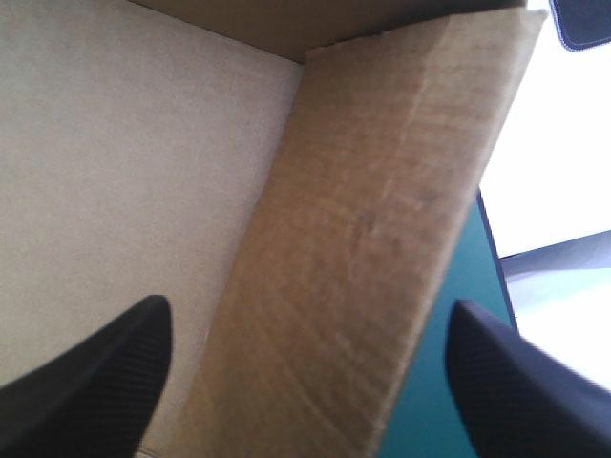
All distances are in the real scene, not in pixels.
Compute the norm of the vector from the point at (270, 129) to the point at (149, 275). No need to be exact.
8 centimeters
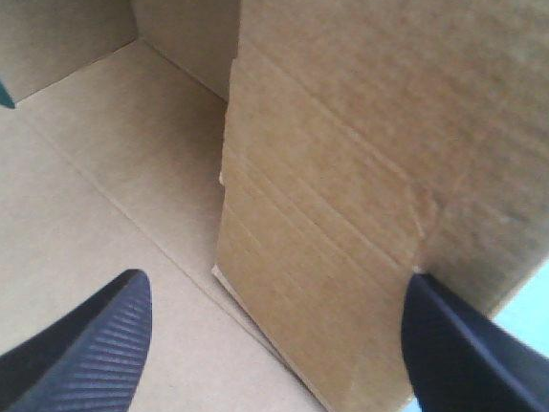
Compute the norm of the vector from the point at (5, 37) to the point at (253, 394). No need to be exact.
25 centimeters
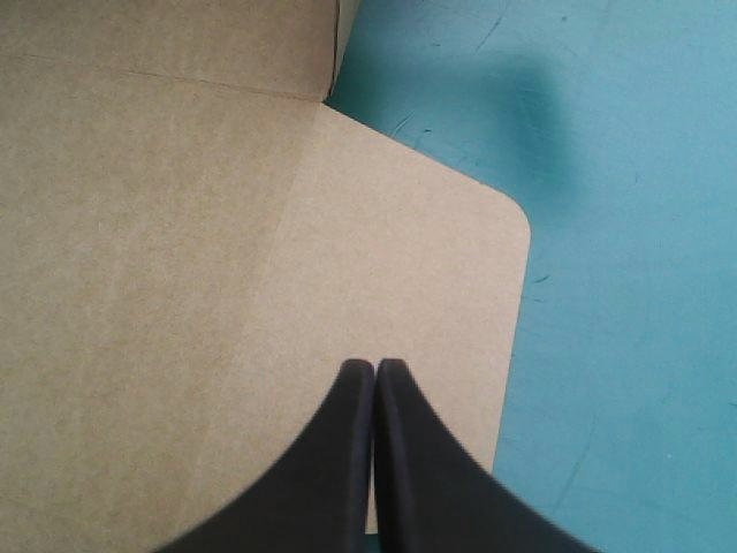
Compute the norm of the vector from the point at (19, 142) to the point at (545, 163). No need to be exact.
25 centimeters
